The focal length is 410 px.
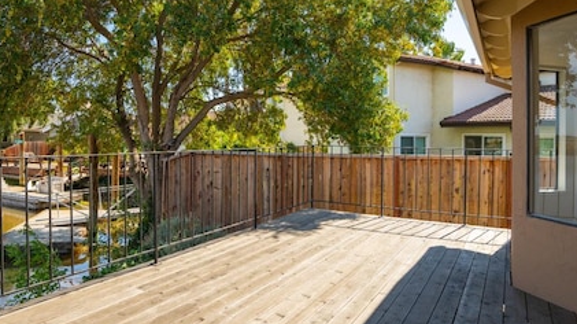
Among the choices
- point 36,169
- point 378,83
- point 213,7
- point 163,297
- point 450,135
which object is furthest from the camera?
point 36,169

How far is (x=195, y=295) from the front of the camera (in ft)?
10.3

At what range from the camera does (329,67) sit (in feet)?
24.8

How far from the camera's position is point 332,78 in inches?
299

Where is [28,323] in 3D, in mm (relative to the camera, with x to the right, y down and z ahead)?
(-1608, 989, 2549)

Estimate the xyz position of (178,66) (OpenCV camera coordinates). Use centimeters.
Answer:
(-257, -224, 947)

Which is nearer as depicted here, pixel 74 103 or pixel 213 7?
pixel 213 7

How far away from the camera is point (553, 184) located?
3232 millimetres

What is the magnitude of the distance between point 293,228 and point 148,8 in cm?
499

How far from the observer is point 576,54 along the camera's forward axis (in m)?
2.98

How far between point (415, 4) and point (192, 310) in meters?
7.29

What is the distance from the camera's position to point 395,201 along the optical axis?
7733 mm

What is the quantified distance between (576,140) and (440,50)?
6.32 metres

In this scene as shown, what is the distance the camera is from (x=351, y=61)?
7.70 metres

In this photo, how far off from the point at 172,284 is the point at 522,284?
2.78m

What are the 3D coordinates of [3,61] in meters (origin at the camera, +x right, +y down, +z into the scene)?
(-4.92, -1.74, 6.83)

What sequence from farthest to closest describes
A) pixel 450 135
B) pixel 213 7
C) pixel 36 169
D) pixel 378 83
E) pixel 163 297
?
1. pixel 36 169
2. pixel 450 135
3. pixel 378 83
4. pixel 213 7
5. pixel 163 297

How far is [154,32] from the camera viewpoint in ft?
23.0

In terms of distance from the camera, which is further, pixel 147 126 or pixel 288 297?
pixel 147 126

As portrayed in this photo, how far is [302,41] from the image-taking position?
288 inches

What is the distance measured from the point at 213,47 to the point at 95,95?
14.6 ft

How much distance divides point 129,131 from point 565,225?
915 cm

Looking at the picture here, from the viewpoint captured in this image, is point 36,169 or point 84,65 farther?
point 36,169
